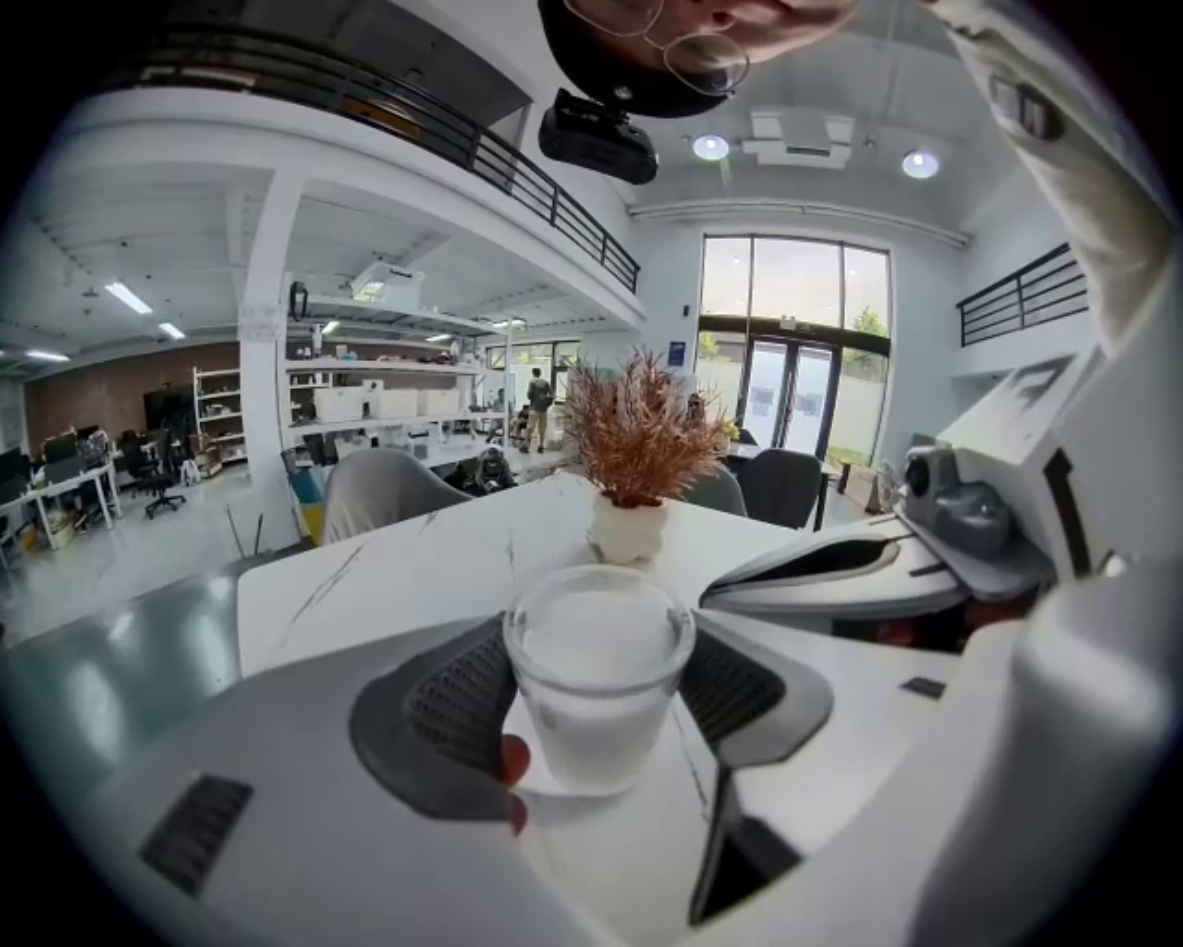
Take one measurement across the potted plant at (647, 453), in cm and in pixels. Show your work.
True span ≈ 16.9 cm
Edges: (585, 468), (723, 436)
Span in the image = √((723 − 585)² + (468 − 436)²) = 142 px
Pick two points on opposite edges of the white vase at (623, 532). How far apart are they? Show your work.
True span ≈ 9.4 cm
Edges: (593, 526), (660, 539)
Span in the image = √((660 − 593)² + (539 − 526)²) = 68 px
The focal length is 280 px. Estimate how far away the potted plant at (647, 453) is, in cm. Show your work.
Distance from the camera = focal length × true span / span in the image = 280 × 16.9 / 142 = 33.3 cm
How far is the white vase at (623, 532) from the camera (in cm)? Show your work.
Distance from the camera = focal length × true span / span in the image = 280 × 9.4 / 68 = 38.7 cm
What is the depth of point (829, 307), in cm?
301.5
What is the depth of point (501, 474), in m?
2.470
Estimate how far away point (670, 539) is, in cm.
44.3
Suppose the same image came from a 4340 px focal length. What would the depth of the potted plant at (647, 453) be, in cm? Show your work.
Distance from the camera = focal length × true span / span in the image = 4340 × 16.9 / 142 = 516.5 cm
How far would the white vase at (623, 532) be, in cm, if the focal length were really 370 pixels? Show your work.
Distance from the camera = focal length × true span / span in the image = 370 × 9.4 / 68 = 51.1 cm
